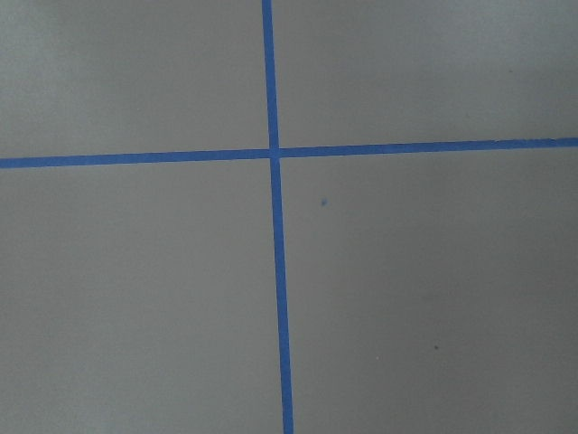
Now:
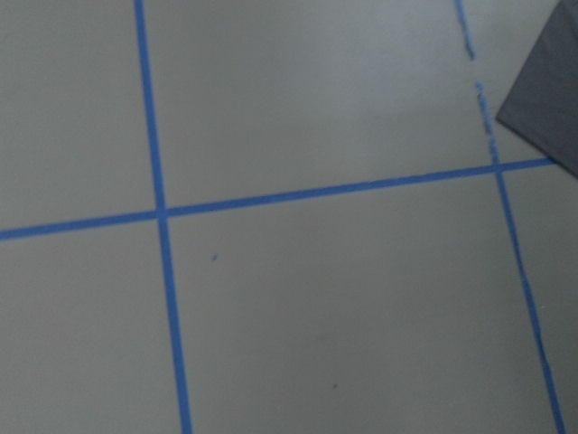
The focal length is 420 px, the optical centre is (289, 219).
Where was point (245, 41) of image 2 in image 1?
out of view
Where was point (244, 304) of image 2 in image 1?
[348, 254]
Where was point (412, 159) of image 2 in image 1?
[547, 120]
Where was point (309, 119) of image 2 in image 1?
[437, 66]
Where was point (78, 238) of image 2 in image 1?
[193, 169]
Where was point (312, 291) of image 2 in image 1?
[419, 250]
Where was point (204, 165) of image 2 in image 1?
[321, 106]
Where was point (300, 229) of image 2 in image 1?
[414, 183]
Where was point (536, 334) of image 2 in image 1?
out of view
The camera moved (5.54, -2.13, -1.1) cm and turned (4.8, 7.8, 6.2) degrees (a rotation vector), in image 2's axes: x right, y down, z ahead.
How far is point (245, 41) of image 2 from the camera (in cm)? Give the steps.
Same point in image 1: out of view, so can't triangulate
Estimated depth ≈ 49.0 cm
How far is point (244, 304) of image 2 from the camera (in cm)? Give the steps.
Same point in image 1: (348, 254)
Lens distortion: small
With the camera's turn undone = (348, 254) rotated by (-4.8, -7.8, -6.2) degrees = (296, 286)
Parallax in x = 296 − 244 = 52 px
Pixels from centre = 296 − 289 = 7 px
Depth = (focal length × move right − pixels from centre × move ahead) / parallax = (420 × 5.54 − 7 × (-1.1)) / 52 = (2326.8 − (-7.7)) / 52 = 2334.5 / 52 = 44.9 cm
